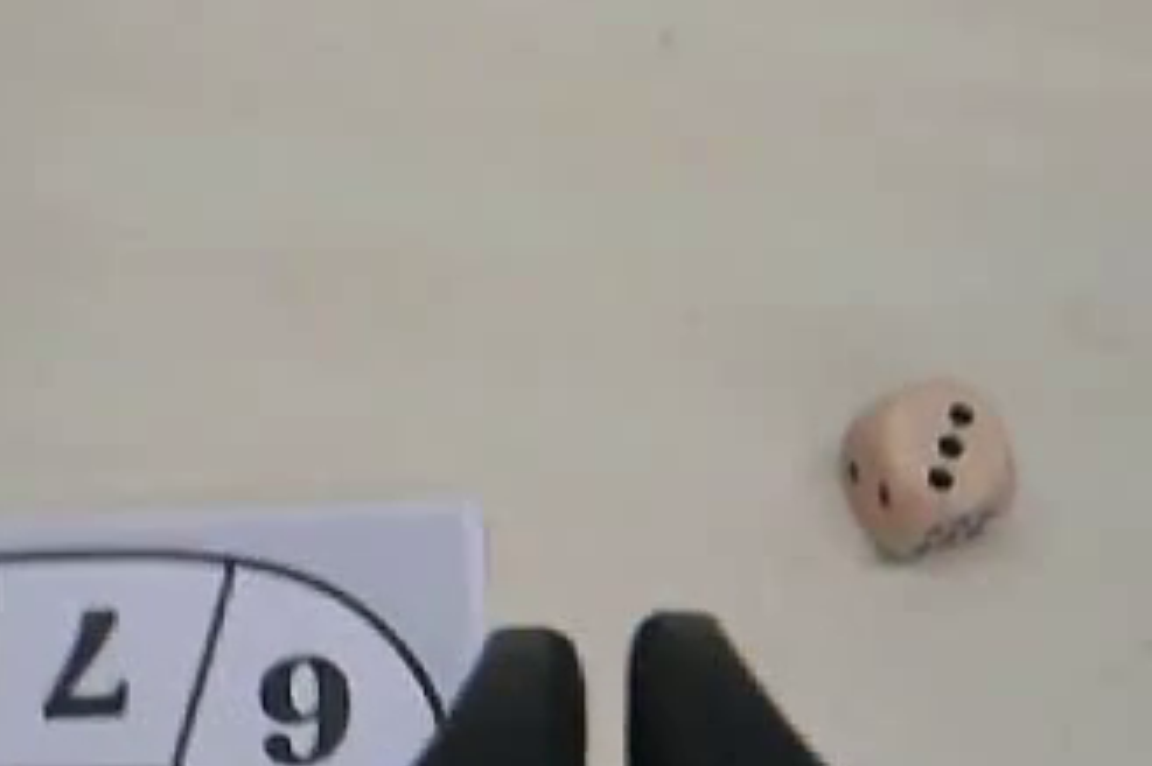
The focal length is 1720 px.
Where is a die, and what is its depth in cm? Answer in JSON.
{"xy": [926, 449], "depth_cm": 36.9}
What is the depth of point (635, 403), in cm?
40.1
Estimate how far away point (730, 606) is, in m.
0.38
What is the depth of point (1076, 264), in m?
0.42
